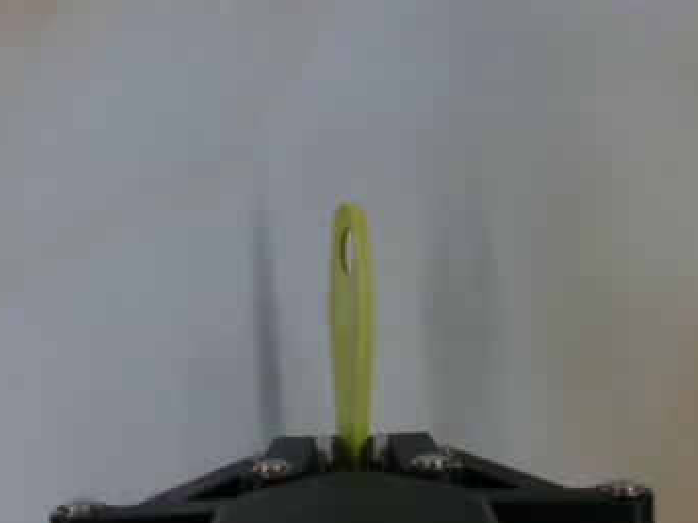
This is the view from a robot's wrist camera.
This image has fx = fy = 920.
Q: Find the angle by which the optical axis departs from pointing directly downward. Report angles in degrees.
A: About 12 deg.
